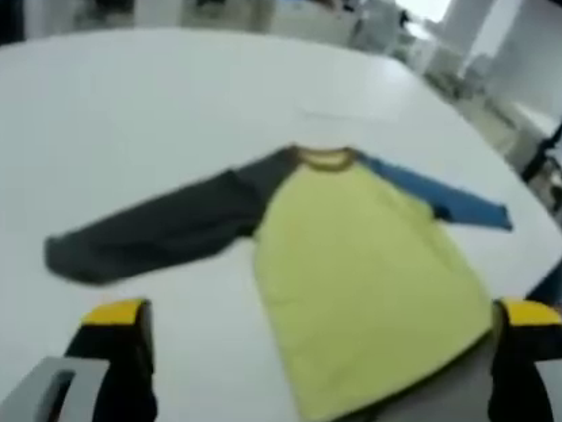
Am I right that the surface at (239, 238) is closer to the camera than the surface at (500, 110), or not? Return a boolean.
True

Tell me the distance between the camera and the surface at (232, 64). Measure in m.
About 0.75 metres

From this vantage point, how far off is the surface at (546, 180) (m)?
About 1.88 metres

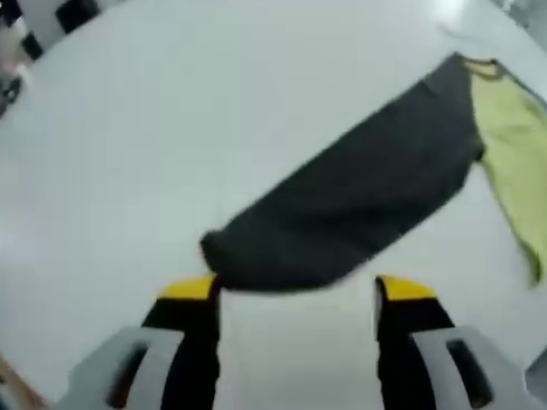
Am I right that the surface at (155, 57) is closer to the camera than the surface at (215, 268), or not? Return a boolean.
False

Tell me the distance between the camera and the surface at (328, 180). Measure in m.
About 0.21 metres

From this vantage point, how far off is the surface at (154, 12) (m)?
About 0.41 metres

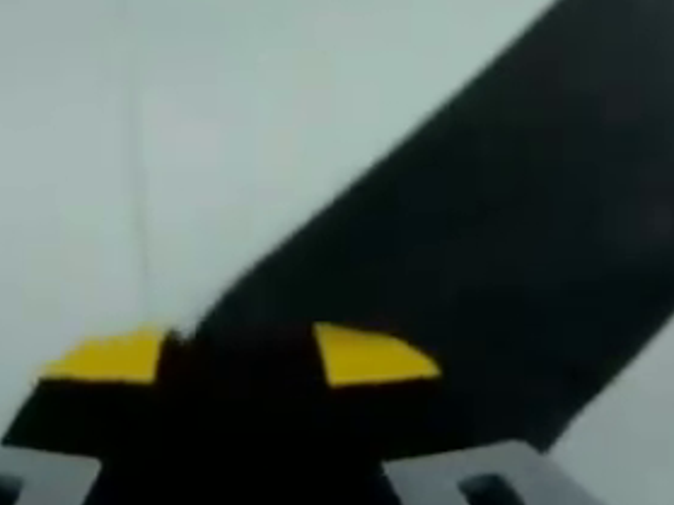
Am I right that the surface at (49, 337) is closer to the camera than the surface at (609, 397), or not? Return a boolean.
True

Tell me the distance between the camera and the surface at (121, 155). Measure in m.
About 0.14 metres

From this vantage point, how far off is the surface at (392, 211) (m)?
About 0.15 metres

